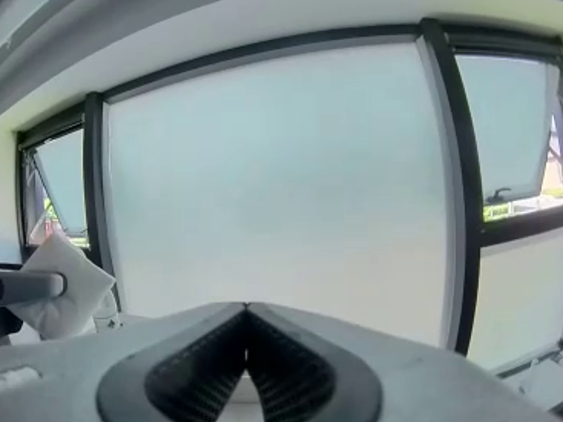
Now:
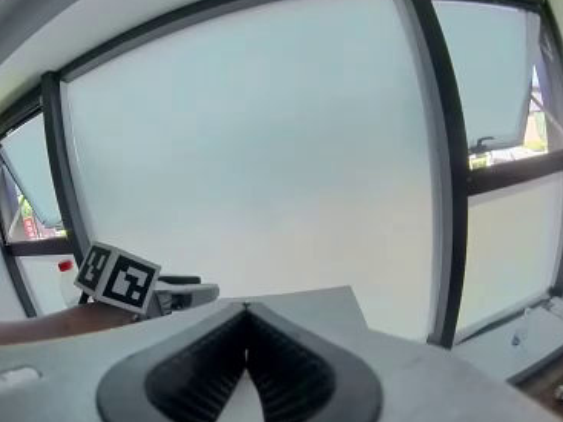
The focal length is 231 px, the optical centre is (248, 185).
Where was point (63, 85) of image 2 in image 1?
[106, 106]
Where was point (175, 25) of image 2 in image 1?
[217, 65]
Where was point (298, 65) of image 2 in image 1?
[327, 112]
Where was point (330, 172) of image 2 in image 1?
[349, 215]
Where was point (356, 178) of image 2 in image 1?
[374, 223]
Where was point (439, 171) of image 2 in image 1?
[454, 220]
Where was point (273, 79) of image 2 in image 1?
[303, 123]
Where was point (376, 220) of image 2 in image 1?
[390, 264]
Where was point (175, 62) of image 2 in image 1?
[214, 99]
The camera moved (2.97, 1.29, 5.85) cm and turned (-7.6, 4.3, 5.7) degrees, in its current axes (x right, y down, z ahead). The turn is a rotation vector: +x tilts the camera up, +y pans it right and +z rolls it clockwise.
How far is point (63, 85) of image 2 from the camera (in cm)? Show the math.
Match in image 1: (106, 106)
Lens distortion: too large to triangulate
Depth by eye ~ 95.2 cm
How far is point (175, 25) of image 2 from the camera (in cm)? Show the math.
Match in image 1: (217, 65)
Lens distortion: too large to triangulate
Depth by eye ~ 81.5 cm
